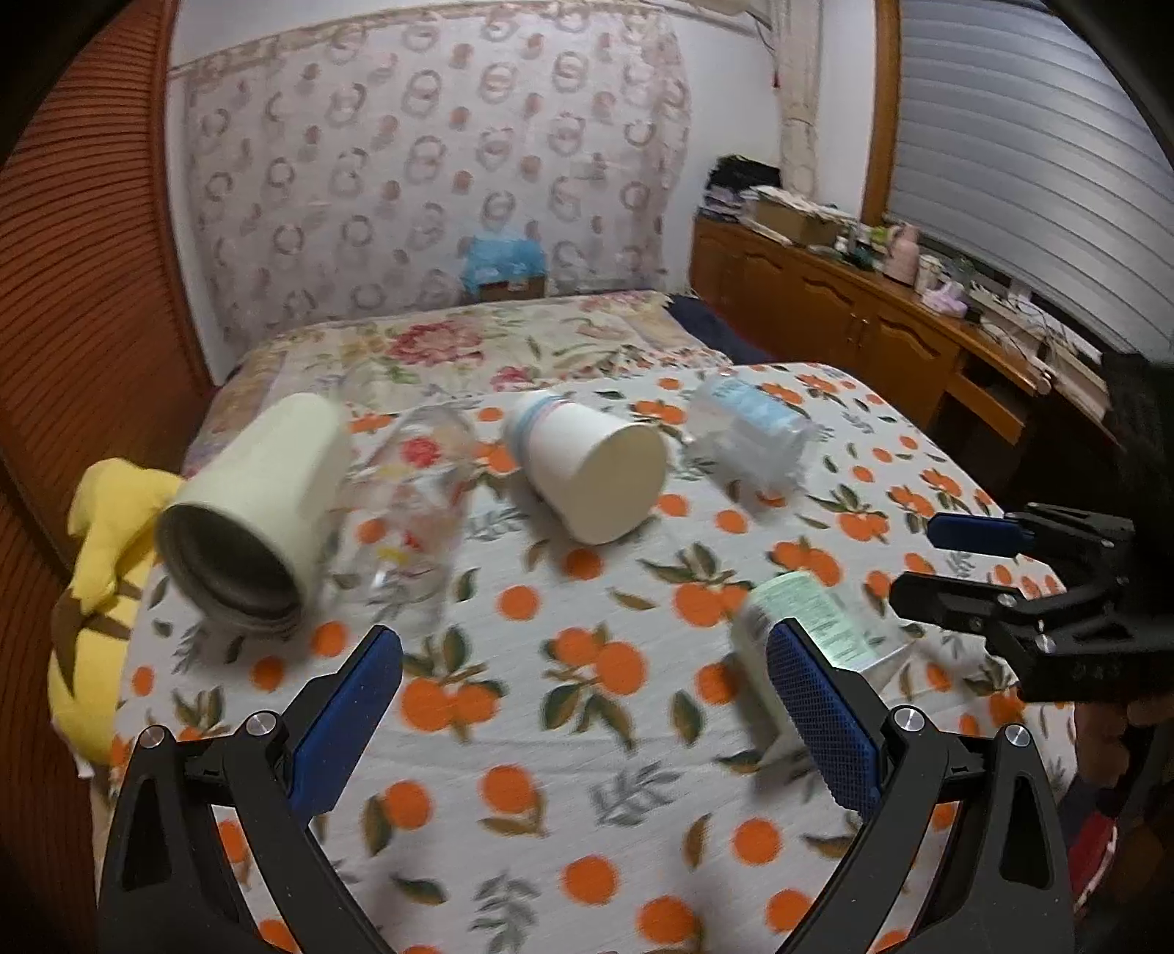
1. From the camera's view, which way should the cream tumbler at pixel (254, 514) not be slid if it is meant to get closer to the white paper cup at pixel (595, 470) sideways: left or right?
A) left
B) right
A) left
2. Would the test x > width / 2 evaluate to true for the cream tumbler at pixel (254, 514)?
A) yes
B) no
B) no
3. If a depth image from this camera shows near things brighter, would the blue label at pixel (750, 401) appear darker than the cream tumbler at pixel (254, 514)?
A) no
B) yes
B) yes
